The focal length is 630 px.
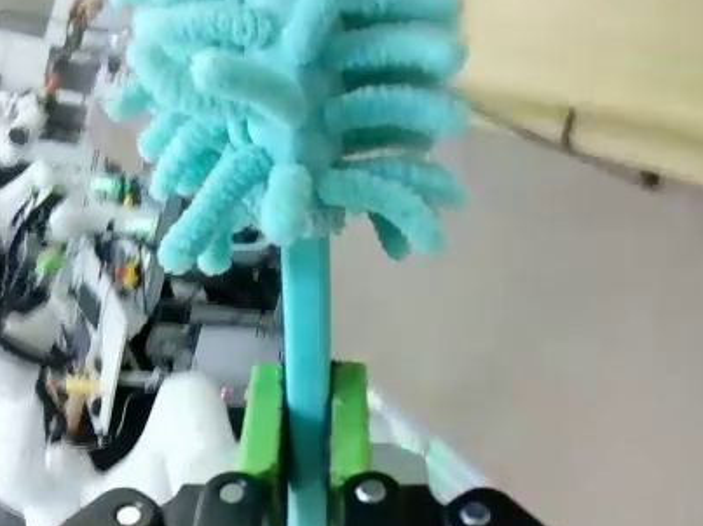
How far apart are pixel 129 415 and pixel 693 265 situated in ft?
7.781

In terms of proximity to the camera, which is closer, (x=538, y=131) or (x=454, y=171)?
(x=538, y=131)

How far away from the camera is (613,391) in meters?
0.612

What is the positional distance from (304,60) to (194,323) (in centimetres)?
244.1

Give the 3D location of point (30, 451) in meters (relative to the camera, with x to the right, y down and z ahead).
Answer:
(-0.510, 0.310, 0.891)

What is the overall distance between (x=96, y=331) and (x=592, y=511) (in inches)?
93.41

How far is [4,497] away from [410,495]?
103.3cm

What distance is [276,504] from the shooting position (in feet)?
0.369

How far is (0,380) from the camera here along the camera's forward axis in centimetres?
69.4

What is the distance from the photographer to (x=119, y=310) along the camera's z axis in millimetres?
2348

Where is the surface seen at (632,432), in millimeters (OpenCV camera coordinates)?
(289, 172, 585)

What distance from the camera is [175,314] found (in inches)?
95.45

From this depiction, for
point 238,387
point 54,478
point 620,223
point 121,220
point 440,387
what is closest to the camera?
point 620,223

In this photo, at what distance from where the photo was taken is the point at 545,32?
309 millimetres

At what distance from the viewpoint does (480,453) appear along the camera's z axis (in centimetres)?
74.8

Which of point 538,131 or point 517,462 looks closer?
point 538,131

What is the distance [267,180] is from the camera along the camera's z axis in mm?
109

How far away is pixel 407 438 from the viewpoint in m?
1.040

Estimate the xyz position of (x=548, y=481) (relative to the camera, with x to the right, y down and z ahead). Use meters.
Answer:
(0.226, 0.245, 0.661)

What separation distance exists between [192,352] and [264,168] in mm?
2513

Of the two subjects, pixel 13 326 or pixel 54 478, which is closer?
pixel 13 326

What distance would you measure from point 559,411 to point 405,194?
0.622 m

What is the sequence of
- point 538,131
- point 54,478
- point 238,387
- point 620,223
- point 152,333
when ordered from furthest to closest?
point 238,387 > point 152,333 > point 54,478 > point 620,223 > point 538,131
